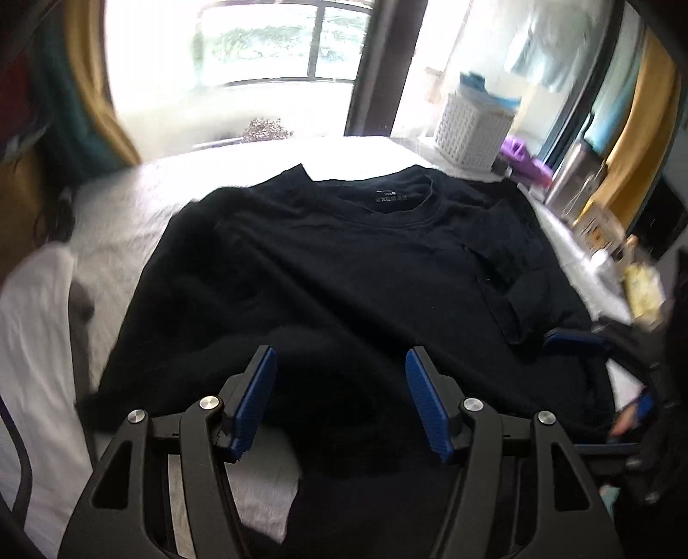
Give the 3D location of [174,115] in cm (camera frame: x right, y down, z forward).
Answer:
(-102.7, -104.4, 113.1)

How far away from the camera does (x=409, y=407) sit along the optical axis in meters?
0.153

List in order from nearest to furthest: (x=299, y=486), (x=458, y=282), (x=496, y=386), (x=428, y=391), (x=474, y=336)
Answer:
1. (x=428, y=391)
2. (x=299, y=486)
3. (x=496, y=386)
4. (x=474, y=336)
5. (x=458, y=282)

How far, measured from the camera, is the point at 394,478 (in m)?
0.124

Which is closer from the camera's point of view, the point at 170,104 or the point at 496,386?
the point at 496,386

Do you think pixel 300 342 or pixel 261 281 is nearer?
pixel 300 342

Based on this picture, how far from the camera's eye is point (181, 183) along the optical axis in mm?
257

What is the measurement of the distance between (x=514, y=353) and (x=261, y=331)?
211 mm

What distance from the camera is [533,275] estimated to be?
21.8 centimetres

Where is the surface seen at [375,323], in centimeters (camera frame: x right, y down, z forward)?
(2.3, 2.6, 18.1)

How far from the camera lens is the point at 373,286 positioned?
20.5 cm

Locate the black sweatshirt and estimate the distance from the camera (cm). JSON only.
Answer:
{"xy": [344, 267], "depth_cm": 21.2}

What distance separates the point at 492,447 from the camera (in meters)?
0.053

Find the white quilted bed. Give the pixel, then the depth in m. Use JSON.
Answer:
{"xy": [129, 207], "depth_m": 0.221}

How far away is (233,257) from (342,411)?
131mm

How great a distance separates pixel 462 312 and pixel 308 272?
13.4 centimetres

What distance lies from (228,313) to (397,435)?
135 millimetres

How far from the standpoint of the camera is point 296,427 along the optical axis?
139 mm

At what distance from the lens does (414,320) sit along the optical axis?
7.81 inches
